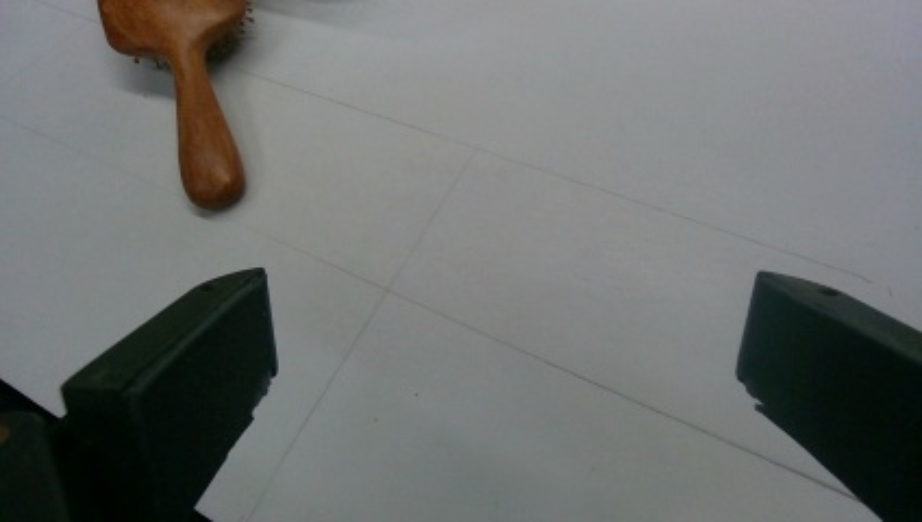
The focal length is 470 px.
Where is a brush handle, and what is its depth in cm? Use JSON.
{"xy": [209, 157], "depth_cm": 23.4}
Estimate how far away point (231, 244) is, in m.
0.23
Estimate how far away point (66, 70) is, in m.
0.30
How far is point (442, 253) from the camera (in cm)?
22.1
